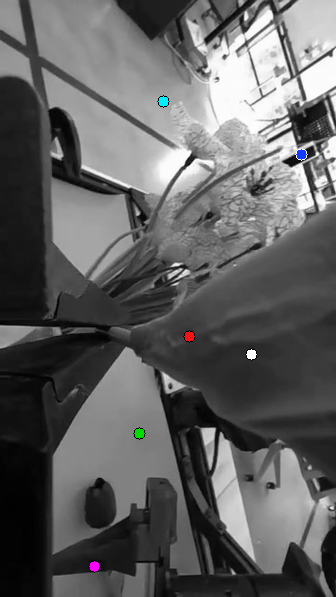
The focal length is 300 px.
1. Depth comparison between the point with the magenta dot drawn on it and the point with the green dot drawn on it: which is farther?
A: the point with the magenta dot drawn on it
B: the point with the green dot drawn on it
B
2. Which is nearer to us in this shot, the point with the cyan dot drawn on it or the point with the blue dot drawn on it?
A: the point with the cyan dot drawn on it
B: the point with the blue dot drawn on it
A
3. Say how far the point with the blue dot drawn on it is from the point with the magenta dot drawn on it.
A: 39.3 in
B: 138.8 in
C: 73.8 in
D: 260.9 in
B
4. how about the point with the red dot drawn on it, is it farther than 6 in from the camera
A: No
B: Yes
A
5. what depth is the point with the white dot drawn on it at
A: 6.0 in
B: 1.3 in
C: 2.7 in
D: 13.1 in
C
